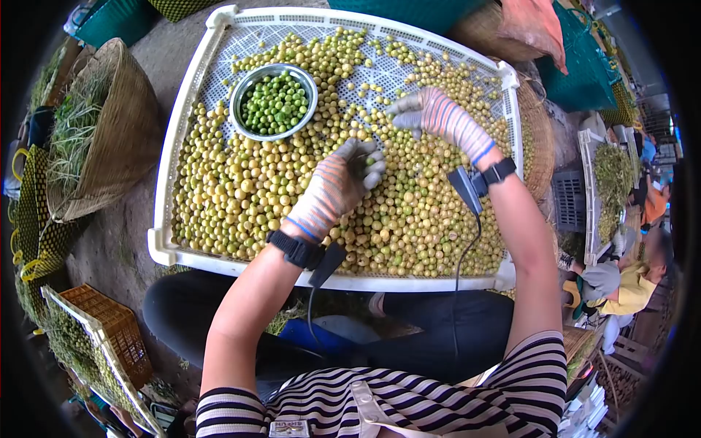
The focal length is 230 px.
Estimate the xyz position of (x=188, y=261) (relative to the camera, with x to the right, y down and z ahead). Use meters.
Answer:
(-0.292, 0.086, 0.335)

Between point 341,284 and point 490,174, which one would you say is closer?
point 490,174

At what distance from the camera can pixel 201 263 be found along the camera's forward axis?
1.113 ft

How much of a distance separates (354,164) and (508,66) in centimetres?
54.3

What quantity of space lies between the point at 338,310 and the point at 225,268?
0.43 metres

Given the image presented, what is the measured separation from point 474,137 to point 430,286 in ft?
0.93

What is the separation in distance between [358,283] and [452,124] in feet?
0.98

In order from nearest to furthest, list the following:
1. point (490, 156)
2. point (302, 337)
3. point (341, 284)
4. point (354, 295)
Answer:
1. point (490, 156)
2. point (341, 284)
3. point (302, 337)
4. point (354, 295)

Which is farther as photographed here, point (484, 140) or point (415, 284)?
point (415, 284)

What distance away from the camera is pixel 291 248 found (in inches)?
10.51

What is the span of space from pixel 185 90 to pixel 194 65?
0.216 feet

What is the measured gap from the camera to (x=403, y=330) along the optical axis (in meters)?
0.78

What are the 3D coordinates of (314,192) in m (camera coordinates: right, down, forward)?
(-0.041, -0.029, 0.285)

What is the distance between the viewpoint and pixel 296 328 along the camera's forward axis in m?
0.50

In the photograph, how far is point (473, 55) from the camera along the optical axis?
407mm

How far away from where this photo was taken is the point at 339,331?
0.52 metres

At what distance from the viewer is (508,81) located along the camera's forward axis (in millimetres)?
424

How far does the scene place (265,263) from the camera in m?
0.26

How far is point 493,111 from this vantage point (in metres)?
0.46

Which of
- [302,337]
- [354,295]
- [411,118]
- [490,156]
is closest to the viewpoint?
[490,156]

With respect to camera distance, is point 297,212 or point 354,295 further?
point 354,295

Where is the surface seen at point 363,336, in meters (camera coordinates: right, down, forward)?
(0.044, 0.318, 0.527)

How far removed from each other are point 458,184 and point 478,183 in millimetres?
30
